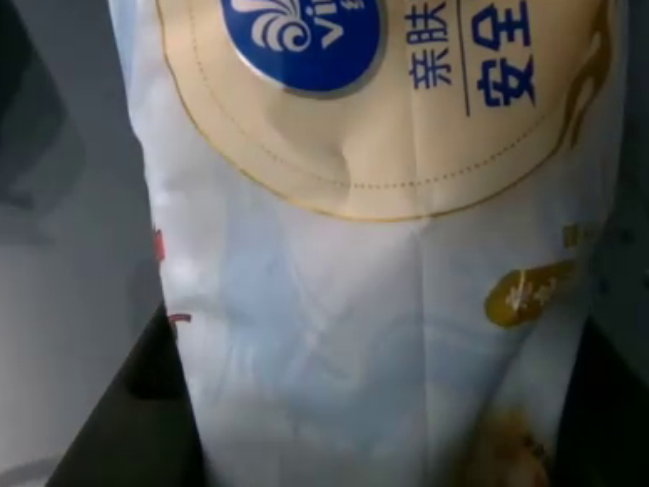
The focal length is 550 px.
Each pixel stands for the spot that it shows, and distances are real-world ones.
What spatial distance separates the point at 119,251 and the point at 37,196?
0.03 m

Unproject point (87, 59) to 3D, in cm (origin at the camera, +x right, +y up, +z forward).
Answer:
(-8.8, 6.8, 20.4)

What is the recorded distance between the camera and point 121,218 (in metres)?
0.20

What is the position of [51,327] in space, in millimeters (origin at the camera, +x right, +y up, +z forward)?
(-95, -29, 188)

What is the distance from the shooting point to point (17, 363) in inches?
7.15

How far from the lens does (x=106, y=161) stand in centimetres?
20.3

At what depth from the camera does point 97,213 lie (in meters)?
0.20

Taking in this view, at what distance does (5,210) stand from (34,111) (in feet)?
0.12

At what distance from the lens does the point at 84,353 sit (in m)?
0.19

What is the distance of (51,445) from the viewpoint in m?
0.18

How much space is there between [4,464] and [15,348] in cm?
3.7

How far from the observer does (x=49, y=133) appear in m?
0.20

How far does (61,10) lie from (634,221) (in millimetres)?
254

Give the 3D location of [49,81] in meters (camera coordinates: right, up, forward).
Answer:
(-0.100, 0.059, 0.200)

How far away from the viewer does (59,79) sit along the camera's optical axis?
20.1 cm

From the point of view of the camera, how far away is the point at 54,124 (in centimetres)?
19.9
